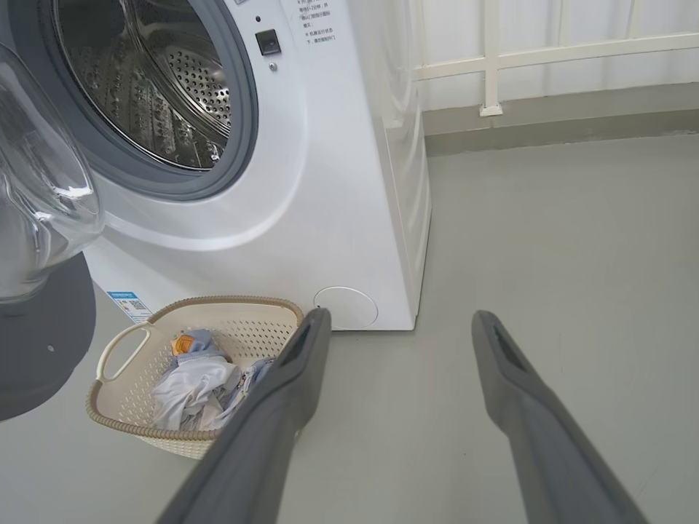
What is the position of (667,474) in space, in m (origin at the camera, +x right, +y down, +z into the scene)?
(0.347, 0.235, 0.345)

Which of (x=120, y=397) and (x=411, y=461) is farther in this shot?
(x=120, y=397)

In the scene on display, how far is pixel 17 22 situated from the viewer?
0.42 metres

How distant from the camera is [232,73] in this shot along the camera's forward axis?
0.39m

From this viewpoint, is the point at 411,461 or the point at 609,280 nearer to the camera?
the point at 411,461

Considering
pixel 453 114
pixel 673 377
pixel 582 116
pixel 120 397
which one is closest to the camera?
pixel 673 377

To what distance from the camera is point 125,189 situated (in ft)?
1.75

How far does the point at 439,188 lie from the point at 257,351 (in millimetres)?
616

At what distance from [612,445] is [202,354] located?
57.4 centimetres

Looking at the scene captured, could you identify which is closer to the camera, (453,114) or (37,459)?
(37,459)

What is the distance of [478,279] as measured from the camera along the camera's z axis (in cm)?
65.3

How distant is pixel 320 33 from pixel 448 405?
46.8 centimetres

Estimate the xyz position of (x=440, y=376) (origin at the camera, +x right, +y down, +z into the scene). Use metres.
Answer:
(0.136, 0.170, 0.520)

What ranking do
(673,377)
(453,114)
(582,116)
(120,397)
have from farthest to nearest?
(453,114) > (582,116) > (120,397) > (673,377)

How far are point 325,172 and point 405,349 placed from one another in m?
0.31

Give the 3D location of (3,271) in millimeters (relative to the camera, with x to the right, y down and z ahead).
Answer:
(-267, 7, 295)

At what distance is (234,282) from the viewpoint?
0.60 meters

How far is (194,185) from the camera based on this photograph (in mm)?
505

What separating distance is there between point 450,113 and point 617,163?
522mm

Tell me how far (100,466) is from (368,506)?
1.380 ft

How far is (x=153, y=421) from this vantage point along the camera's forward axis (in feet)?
1.79

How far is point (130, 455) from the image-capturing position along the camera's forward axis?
0.56m

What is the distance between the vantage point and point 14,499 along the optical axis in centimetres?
55.4
